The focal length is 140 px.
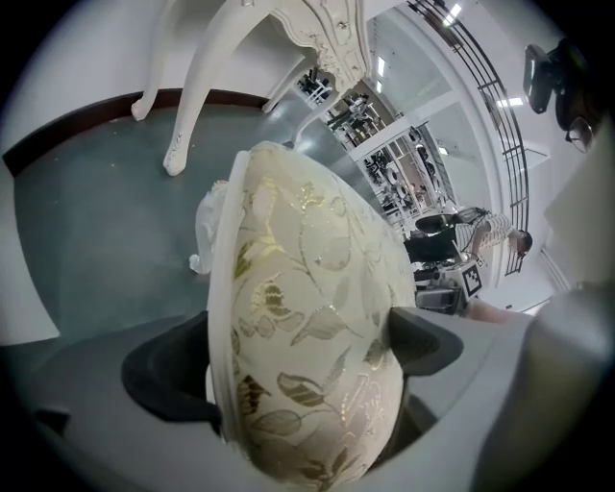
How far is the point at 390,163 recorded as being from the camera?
2474 millimetres

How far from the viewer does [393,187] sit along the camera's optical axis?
2748 mm

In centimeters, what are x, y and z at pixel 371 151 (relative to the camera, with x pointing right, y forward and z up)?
(123.4, 238.9, 180.0)

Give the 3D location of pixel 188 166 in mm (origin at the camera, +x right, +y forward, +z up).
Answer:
(-447, 421, 295)

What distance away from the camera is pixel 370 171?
2.693 m

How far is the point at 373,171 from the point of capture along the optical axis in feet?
8.768

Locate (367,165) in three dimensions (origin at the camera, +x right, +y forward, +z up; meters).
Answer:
(1.237, 2.650, 1.623)

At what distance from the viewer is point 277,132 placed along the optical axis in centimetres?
92.0

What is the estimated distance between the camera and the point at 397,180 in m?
2.620

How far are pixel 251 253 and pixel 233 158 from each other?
73.3cm

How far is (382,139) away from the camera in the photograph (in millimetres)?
2139

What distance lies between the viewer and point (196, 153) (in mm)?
451

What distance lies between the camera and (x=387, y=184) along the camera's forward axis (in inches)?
108.20
